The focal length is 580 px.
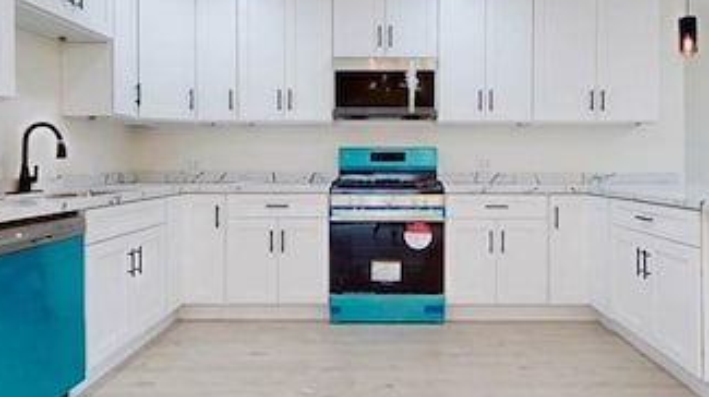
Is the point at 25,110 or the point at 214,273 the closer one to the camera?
the point at 25,110

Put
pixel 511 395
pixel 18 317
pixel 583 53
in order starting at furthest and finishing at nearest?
pixel 583 53 → pixel 511 395 → pixel 18 317

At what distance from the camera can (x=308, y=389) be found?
281 cm

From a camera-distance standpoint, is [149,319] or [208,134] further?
[208,134]

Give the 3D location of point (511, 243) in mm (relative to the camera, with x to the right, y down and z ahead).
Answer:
(1057, 289, 3833)

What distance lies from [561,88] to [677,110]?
975mm

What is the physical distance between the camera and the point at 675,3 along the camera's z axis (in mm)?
4113

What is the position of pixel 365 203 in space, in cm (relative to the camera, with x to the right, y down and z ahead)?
(9, 3, 387)

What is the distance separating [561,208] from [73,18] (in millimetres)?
3096

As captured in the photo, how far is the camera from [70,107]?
12.2 ft

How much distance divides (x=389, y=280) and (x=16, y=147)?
89.1 inches

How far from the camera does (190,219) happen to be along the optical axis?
3.99 m

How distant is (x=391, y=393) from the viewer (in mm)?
2725

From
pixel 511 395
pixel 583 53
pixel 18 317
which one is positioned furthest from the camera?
pixel 583 53

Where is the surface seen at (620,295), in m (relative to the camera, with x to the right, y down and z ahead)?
(1.56, 0.56, 3.32)

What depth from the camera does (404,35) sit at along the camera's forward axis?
4058mm

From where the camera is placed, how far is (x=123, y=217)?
3.13m

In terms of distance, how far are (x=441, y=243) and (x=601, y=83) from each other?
162 cm

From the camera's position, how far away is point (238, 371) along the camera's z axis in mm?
3078

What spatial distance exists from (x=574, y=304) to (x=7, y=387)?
3113mm

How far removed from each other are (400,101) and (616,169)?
174 cm

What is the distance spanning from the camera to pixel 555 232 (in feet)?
12.5
